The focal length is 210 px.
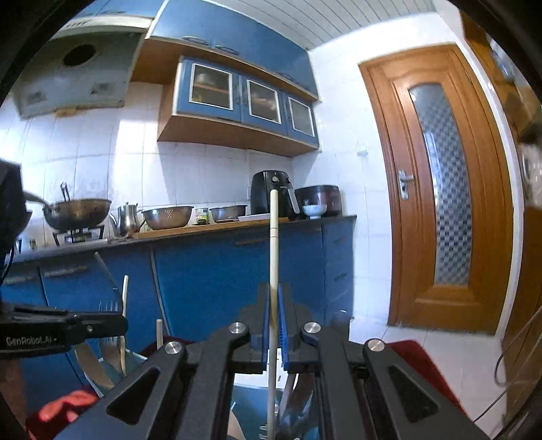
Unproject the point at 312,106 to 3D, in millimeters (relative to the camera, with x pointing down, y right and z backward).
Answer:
(-1062, 333, -1452)

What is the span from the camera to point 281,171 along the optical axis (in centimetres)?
118.2

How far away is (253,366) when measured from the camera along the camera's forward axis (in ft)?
0.209

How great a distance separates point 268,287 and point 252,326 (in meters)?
0.035

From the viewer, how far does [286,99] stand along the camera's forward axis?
4.053 ft

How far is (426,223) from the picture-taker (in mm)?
1010

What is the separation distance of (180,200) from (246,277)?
0.629 meters

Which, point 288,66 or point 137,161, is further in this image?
point 288,66

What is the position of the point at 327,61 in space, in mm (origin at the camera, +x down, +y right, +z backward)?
(-1503, 478, -1277)

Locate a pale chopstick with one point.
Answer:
(273, 244)

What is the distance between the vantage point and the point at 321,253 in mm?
1115

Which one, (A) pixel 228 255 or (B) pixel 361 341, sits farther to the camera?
(B) pixel 361 341

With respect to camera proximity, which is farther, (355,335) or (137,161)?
(355,335)

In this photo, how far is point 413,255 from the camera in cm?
109.0

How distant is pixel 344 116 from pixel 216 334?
1640mm

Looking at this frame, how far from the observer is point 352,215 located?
4.332 feet

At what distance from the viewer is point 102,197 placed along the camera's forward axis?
30.43 inches

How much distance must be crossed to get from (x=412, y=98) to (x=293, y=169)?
1.147 meters
